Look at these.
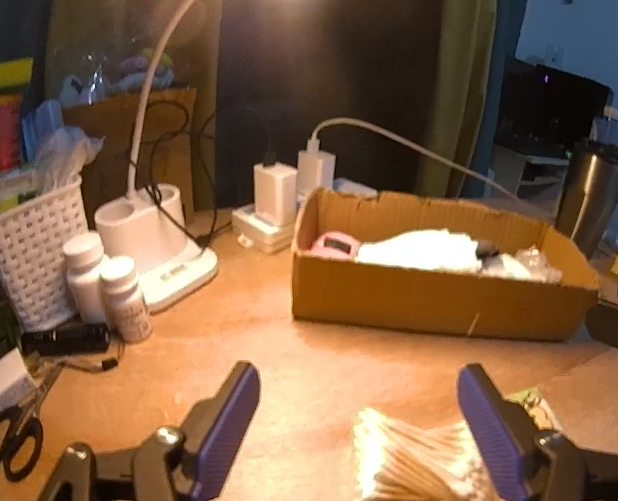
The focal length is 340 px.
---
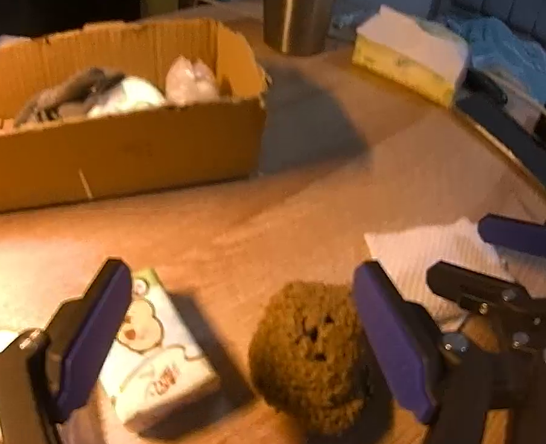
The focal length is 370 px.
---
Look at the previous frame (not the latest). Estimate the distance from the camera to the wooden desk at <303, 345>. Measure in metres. 0.249
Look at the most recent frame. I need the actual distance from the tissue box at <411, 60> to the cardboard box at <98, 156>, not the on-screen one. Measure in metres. 0.302
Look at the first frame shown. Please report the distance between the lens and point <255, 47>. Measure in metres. 0.627
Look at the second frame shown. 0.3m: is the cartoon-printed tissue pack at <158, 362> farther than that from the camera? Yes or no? No
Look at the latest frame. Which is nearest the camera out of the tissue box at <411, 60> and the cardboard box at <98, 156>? cardboard box
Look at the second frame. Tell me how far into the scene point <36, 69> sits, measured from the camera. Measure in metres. 0.234
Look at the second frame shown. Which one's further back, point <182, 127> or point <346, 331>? point <182, 127>
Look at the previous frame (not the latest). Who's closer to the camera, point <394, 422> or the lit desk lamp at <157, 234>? point <394, 422>
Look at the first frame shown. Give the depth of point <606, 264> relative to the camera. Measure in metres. 0.363
